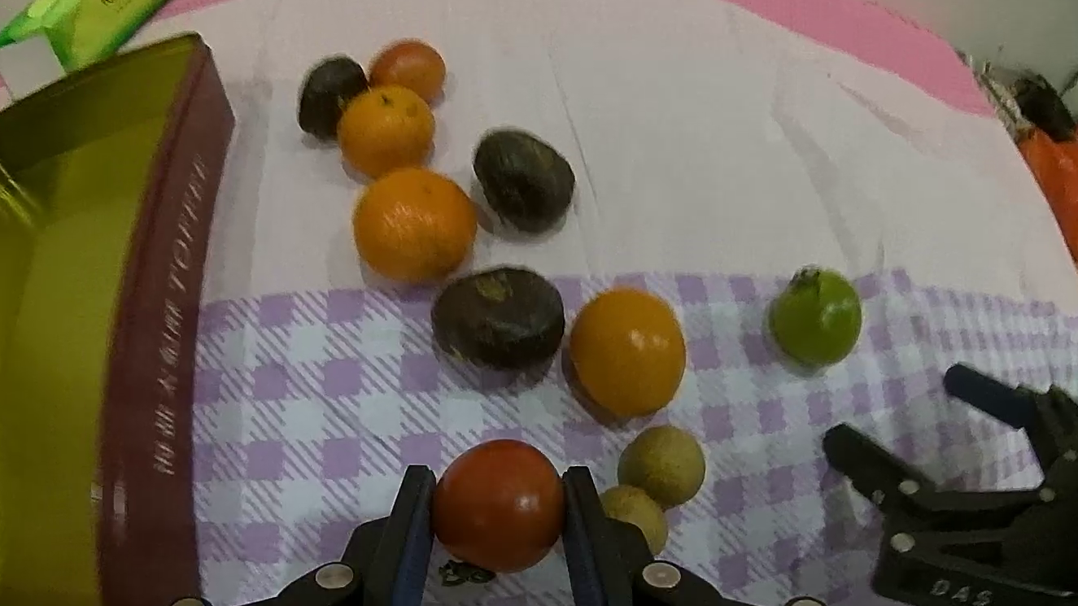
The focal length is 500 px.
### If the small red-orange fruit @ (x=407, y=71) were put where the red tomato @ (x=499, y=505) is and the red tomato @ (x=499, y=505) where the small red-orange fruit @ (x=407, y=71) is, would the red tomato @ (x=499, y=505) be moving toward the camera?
no

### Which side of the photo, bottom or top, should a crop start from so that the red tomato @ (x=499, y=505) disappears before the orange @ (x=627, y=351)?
bottom

